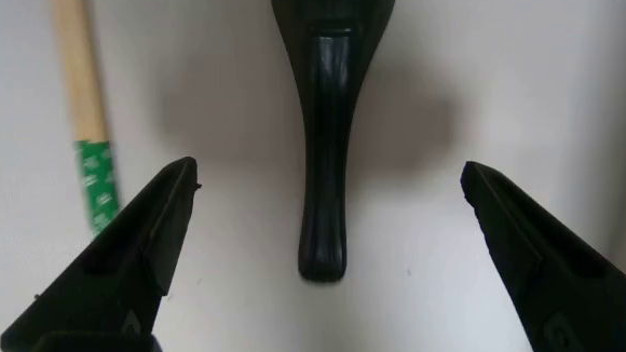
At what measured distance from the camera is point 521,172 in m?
0.164

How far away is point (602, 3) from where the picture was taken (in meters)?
0.146

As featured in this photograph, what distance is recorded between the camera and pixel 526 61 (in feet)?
0.502

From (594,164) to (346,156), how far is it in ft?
0.369

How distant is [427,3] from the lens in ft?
0.483

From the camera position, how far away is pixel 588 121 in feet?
0.517

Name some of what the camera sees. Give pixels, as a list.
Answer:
- green band (95,189)

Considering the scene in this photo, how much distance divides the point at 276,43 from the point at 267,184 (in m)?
0.062

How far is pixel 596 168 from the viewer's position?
16.2 centimetres

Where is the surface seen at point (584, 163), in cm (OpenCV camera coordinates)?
(12.4, -0.6, 16.2)

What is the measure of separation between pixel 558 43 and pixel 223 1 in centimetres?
14.2

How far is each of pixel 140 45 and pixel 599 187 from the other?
8.43 inches

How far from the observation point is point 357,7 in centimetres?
12.2

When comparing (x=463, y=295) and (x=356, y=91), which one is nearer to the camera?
(x=356, y=91)

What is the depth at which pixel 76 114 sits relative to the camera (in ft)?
0.491

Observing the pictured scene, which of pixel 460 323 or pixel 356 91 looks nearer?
pixel 356 91

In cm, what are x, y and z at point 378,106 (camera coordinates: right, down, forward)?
(2.9, -3.1, 15.6)
